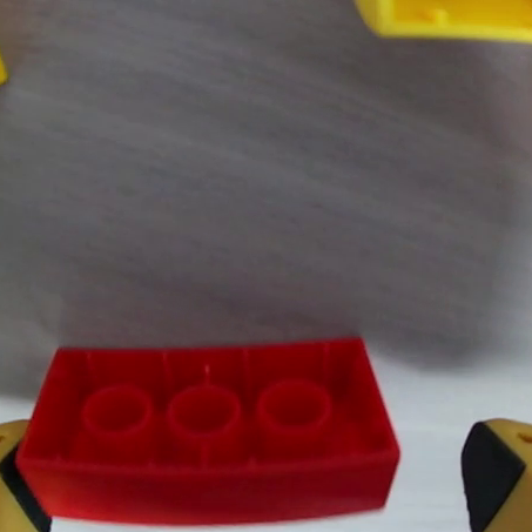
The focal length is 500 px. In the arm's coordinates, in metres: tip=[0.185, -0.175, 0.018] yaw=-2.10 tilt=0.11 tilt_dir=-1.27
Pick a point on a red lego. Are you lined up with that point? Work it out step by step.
Red lego: pixel (230, 433)
Going straight down, the gripper lands at: (255, 467)
Offset right in the image ≈ -0.006 m
Offset up in the image ≈ 0.020 m
Image right, in the arm's axes = (cos(yaw), sin(yaw)) = (cos(-2.10), sin(-2.10)) = (-0.505, -0.863)
Image up, in the arm's axes = (-sin(yaw), cos(yaw)) = (0.863, -0.505)
Move = offset right × image right + offset up × image up = -0.006 × (-0.505, -0.863) + 0.020 × (0.863, -0.505) = (0.020, -0.005) m
Target = tip + move = (0.185, -0.175) + (0.020, -0.005) = (0.205, -0.180) m
Distance to move = √(0.020² + (-0.005)²) = 0.021 m
Lined up (within 0.02 m)? 0.021 ≥ 0.02, so no
